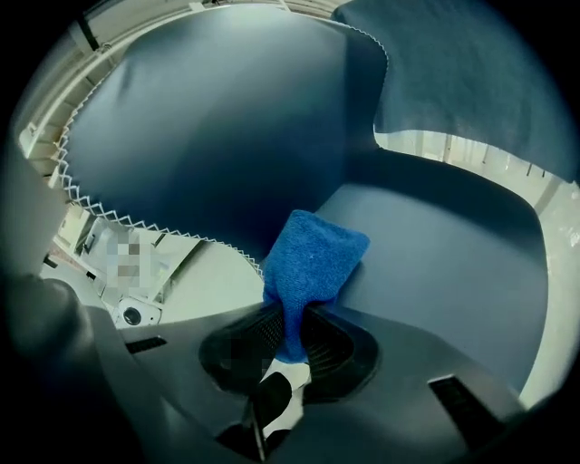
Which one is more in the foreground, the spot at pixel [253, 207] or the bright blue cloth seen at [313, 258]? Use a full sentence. Of the spot at pixel [253, 207] and the bright blue cloth seen at [313, 258], the one in front from the camera's view is the bright blue cloth seen at [313, 258].
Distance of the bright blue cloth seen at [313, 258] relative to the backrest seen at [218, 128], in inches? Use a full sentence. The backrest seen at [218, 128] and the bright blue cloth seen at [313, 258] sit about 6.0 inches from each other.
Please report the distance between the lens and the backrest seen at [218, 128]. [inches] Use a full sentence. The backrest seen at [218, 128] is at a depth of 4.1 inches.
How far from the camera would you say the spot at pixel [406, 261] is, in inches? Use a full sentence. The spot at pixel [406, 261] has a depth from the camera of 4.7 inches.
